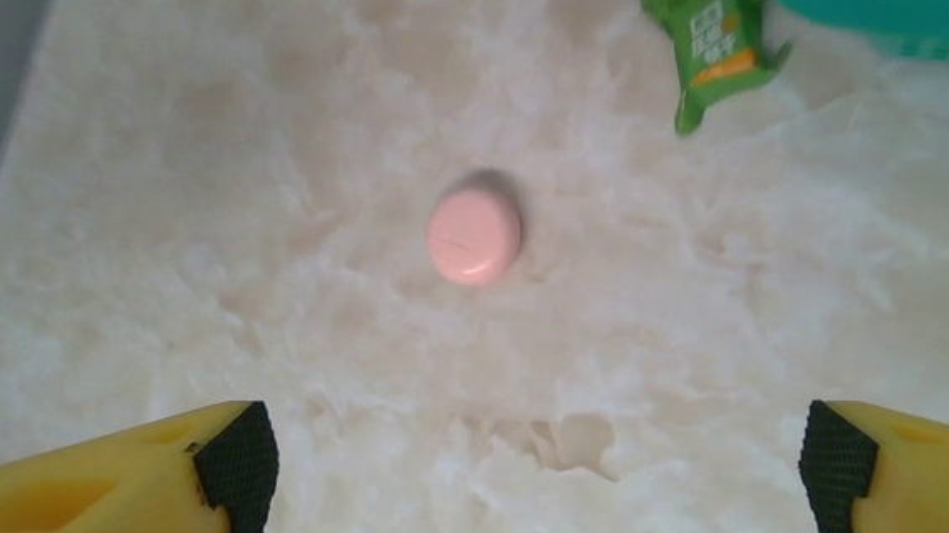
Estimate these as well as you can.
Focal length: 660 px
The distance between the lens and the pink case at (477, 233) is 0.33 m.
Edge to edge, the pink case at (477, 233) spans 0.05 m.
